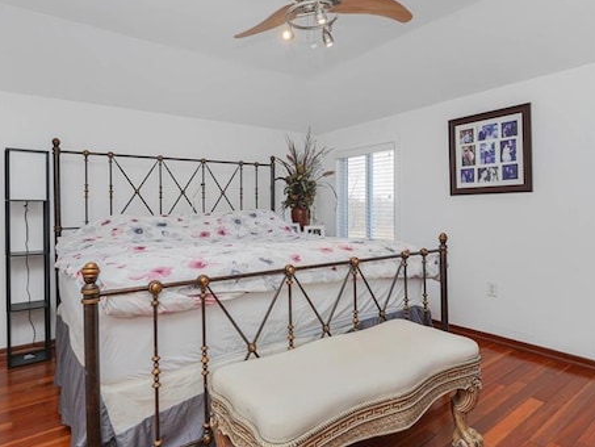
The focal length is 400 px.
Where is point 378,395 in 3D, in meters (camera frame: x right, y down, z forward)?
(0.31, 0.64, 1.51)

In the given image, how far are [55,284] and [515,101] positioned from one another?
4046mm

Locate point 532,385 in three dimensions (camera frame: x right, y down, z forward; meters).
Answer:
(1.53, 1.05, 2.60)

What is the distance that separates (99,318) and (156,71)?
2.64 meters

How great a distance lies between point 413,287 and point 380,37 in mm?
2049

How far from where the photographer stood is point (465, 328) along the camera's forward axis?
3.68m

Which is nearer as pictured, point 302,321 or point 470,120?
point 302,321

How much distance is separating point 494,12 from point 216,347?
2.81 metres

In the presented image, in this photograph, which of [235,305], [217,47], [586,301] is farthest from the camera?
[217,47]

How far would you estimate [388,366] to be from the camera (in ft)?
5.38

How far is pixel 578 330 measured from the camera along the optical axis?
292cm

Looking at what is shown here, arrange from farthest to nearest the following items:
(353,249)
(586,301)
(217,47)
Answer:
(217,47), (586,301), (353,249)

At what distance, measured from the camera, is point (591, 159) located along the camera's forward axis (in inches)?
110

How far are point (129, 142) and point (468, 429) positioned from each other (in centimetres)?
350

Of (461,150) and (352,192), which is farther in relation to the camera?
(352,192)

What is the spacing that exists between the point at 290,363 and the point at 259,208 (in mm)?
3088

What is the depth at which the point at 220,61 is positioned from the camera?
144 inches

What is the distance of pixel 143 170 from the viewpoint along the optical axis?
3.87m

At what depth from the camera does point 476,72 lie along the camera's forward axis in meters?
3.24

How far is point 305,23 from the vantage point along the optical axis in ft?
10.0

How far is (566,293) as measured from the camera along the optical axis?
9.75 ft

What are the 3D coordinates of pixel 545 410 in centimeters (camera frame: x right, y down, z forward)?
(142, 107, 228)
